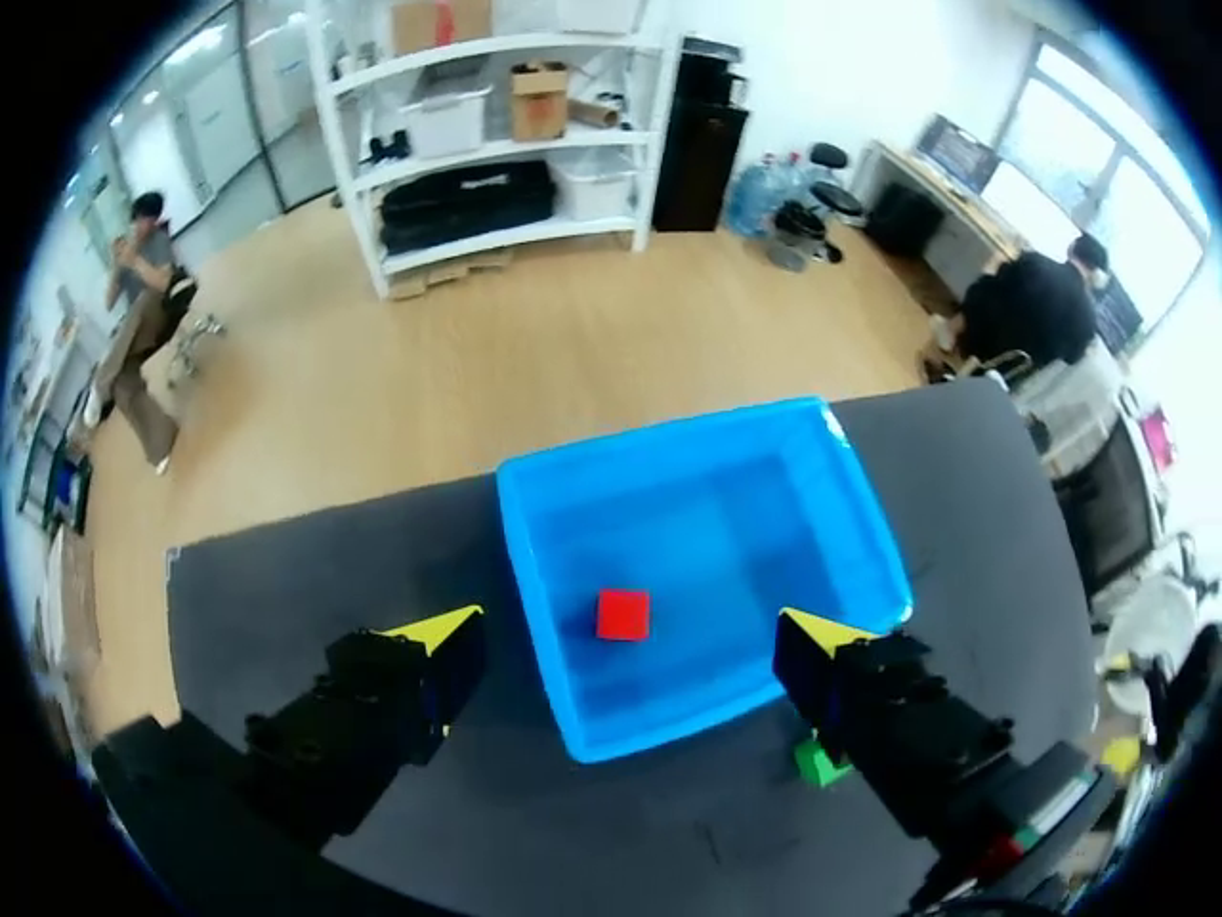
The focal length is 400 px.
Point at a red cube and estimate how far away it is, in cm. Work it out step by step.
Pixel: (621, 606)
Edges: (598, 616), (648, 616)
Span in pixels = 648 − 598 = 50 px
Real span ≈ 2.9 cm
Depth = focal length × real span ÷ span in pixels = 400 × 2.9 ÷ 50 = 23.2 cm
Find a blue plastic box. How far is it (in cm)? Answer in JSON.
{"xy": [739, 514], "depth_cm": 29.2}
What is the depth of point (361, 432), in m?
1.058
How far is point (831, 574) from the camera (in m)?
0.275
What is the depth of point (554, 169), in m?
1.231
